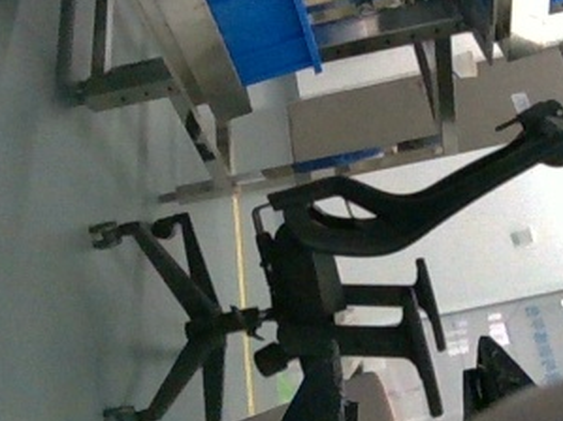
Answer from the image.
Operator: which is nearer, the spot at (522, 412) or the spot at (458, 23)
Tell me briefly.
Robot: The spot at (522, 412) is in front.
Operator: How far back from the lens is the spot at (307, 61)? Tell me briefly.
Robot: I'd estimate 143 cm.
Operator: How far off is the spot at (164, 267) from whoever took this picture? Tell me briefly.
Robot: The spot at (164, 267) sits about 166 cm away.
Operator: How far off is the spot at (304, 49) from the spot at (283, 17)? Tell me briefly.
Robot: roughly 9 cm
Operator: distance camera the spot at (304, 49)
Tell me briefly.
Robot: I'd say 140 cm.
